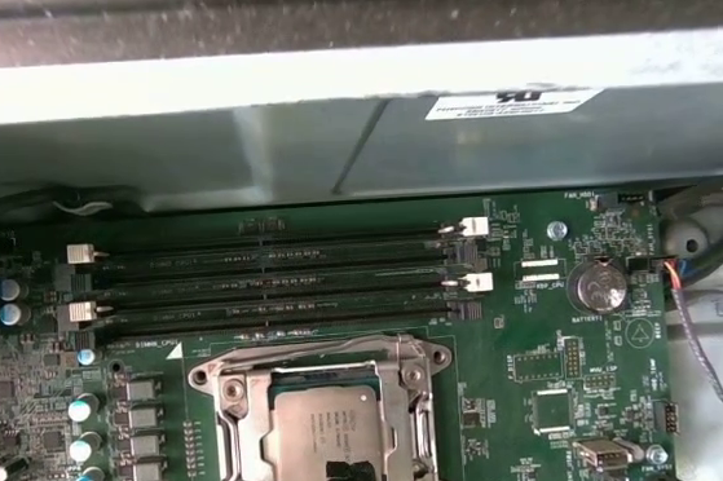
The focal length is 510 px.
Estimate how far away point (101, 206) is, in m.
0.178
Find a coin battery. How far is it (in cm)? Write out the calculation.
Location: (602, 283)
Endpoints: (568, 287), (627, 287)
Apparent span = 627 − 568 = 59 px
Real span ≈ 2.3 cm
Depth = focal length × real span / apparent span = 510 × 2.3 / 59 = 19.9 cm
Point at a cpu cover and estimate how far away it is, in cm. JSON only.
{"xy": [327, 353], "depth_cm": 19.9}
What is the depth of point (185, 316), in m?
0.197
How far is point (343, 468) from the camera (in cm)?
14.9
